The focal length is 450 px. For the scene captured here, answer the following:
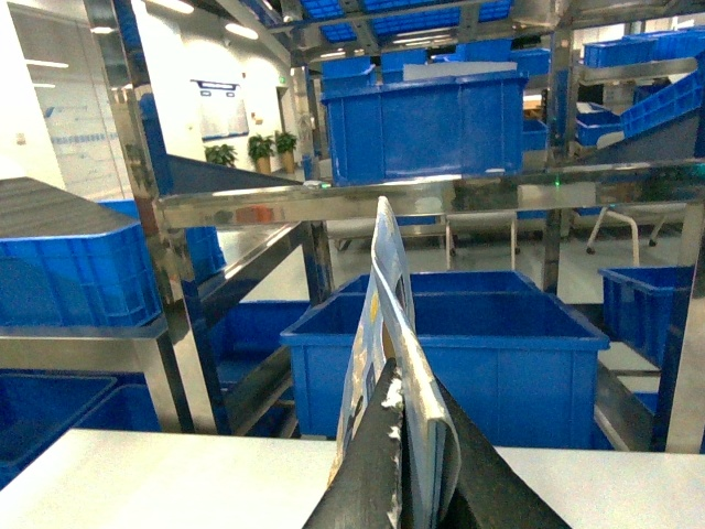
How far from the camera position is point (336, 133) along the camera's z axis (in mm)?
786

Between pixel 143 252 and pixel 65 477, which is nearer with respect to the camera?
pixel 65 477

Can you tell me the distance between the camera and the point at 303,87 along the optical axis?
115.7 centimetres

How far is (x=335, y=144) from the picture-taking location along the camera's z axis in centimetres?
78.5

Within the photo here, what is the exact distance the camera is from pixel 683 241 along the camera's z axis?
1.583 ft

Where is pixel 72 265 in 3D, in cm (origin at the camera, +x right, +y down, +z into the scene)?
(-45.6, -1.5, 69.1)

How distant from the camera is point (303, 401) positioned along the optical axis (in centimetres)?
71.1

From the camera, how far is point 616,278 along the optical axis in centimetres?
109.1

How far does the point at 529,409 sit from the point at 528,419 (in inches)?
0.62

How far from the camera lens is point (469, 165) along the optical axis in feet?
2.50

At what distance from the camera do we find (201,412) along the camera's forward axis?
26.50 inches

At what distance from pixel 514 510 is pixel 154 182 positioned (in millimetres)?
596

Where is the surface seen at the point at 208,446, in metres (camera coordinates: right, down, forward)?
(-0.221, 0.248, 0.634)

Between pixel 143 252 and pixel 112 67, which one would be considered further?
pixel 143 252

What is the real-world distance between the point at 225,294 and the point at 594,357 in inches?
24.75

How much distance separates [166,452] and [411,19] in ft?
3.13

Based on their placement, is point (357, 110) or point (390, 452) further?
point (357, 110)

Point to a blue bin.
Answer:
(474,343)
